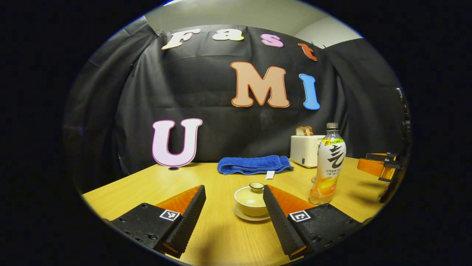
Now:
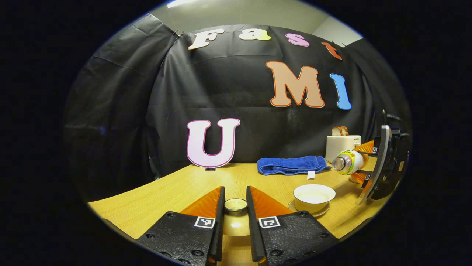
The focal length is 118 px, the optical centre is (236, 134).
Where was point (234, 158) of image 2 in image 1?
[197, 157]
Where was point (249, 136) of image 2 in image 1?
[211, 135]
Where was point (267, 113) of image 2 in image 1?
[229, 113]
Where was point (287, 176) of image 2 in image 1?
[245, 176]
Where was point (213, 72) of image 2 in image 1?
[180, 72]
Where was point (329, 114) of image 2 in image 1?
[295, 114]
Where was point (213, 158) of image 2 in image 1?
[176, 157]
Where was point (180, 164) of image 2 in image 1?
[146, 164]
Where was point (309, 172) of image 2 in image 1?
[268, 172]
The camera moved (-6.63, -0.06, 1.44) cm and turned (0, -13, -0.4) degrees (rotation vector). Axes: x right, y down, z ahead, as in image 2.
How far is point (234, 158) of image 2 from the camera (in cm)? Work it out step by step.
In image 1: (197, 157)
Lens distortion: small
Without the rotation = (197, 157) rotated by (0, 13, 0.4) degrees = (225, 156)
Shift in x = 225 - 234 = -9 px, too small to triangulate
Depth by eye ≈ 68.9 cm
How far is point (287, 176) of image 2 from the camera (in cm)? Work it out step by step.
In image 1: (245, 176)
Lens distortion: too large to triangulate
Depth by eye ≈ 40.7 cm
